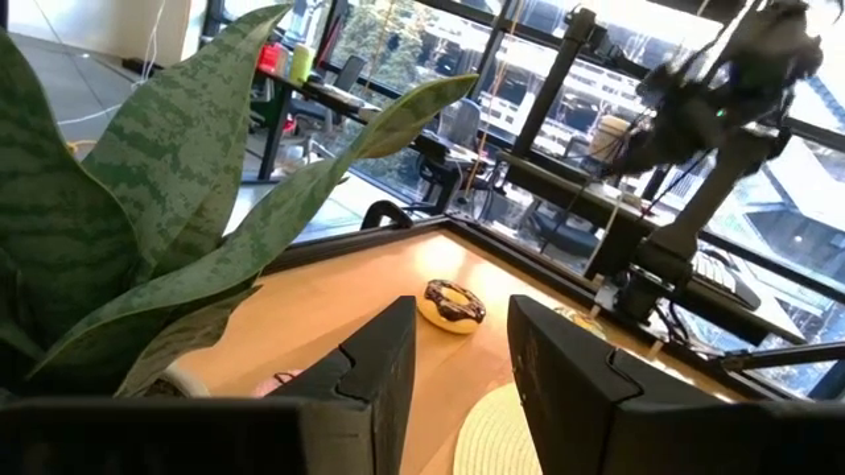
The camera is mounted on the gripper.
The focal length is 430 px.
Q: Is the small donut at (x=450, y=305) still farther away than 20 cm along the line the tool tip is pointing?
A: Yes
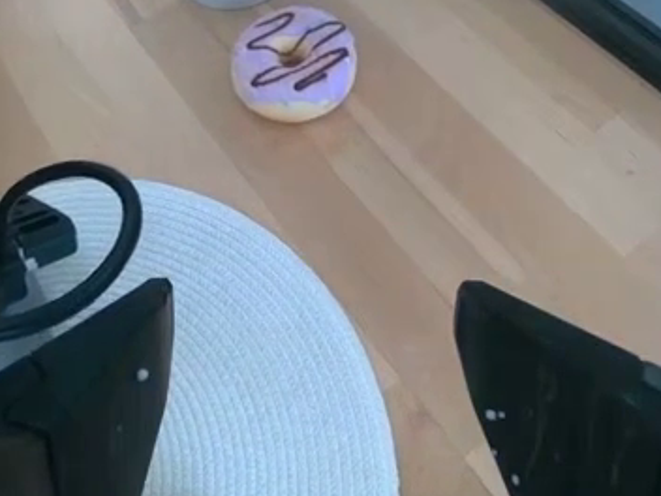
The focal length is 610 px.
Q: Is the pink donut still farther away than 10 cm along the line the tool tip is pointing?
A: Yes
